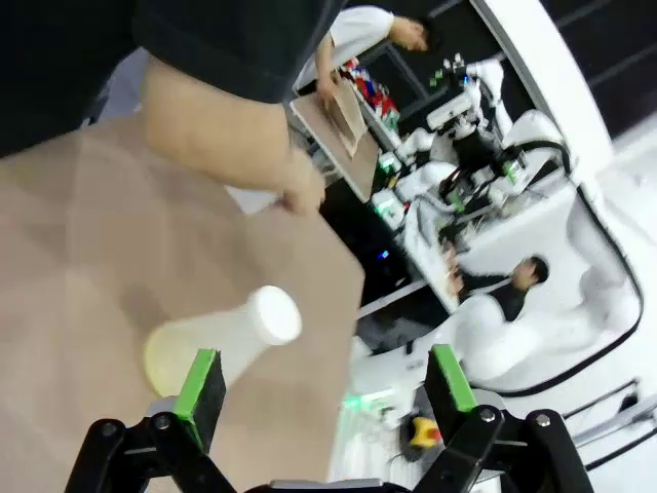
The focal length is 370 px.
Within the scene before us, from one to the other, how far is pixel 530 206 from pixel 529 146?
446.9 centimetres

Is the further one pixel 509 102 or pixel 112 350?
pixel 509 102

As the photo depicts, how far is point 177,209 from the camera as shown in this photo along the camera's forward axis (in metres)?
0.528

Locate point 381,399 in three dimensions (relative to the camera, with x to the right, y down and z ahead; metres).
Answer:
(0.134, 0.359, 0.864)

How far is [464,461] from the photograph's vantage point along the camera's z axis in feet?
0.261

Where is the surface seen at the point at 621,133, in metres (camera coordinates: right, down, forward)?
(4.056, -1.662, 3.767)

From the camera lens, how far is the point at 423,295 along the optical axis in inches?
101.00

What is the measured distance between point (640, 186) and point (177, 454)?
4766 millimetres

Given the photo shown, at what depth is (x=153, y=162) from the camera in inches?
20.77

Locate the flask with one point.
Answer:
(210, 344)

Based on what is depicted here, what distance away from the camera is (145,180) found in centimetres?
49.6

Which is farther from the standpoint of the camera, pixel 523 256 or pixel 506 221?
pixel 506 221

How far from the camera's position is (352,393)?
0.865m

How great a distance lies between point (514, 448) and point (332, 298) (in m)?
0.684

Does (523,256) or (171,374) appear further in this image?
(523,256)

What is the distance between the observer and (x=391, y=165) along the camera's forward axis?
8.288 ft

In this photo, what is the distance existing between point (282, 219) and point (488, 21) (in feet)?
15.102

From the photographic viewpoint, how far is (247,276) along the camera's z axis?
588 mm
